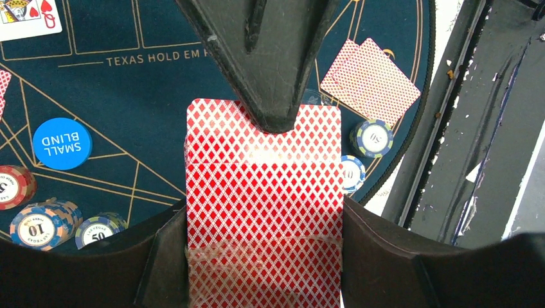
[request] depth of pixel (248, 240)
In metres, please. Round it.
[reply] 0.11 metres
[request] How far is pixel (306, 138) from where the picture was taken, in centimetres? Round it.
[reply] 11 centimetres
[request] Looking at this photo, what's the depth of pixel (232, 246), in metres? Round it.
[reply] 0.11 metres
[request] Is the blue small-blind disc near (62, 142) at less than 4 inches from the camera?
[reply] no
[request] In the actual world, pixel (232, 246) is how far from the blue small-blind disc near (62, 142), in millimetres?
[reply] 245 millimetres
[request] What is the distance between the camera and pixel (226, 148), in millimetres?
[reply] 108 millimetres
